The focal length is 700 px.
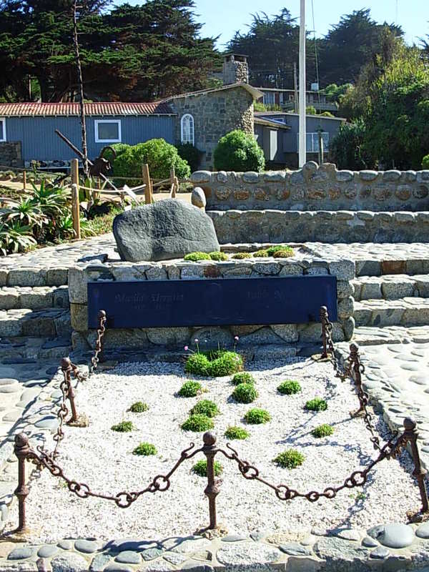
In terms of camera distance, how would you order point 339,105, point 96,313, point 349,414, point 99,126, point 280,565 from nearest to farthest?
point 280,565 → point 349,414 → point 96,313 → point 99,126 → point 339,105

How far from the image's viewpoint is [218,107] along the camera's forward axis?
31.6m

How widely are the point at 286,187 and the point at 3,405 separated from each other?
723 cm

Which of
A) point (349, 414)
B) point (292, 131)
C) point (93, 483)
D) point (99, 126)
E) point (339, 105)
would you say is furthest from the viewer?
point (339, 105)

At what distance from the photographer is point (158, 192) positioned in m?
22.4

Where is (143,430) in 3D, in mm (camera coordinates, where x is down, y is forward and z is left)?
(1078, 5246, 532)

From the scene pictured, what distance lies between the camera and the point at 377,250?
10.2 metres

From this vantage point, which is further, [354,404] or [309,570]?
[354,404]

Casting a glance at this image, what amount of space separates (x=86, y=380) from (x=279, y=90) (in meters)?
51.1

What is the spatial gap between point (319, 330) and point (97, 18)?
3558 centimetres

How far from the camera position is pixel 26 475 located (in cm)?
448

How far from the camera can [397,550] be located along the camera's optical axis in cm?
360

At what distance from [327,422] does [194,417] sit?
3.29 ft

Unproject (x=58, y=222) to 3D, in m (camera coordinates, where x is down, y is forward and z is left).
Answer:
(-1.16, 12.66, 2.81)

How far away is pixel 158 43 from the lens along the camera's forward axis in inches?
1559

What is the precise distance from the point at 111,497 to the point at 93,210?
11993mm

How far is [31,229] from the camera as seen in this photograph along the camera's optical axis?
471 inches

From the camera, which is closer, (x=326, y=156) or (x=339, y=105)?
(x=326, y=156)

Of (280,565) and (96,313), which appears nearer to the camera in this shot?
(280,565)

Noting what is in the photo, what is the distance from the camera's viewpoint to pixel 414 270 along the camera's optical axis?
927 centimetres

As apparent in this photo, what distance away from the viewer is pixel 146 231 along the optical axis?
789 cm

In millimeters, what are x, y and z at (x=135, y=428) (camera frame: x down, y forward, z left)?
(1073, 5273, 594)

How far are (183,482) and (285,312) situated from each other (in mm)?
2989
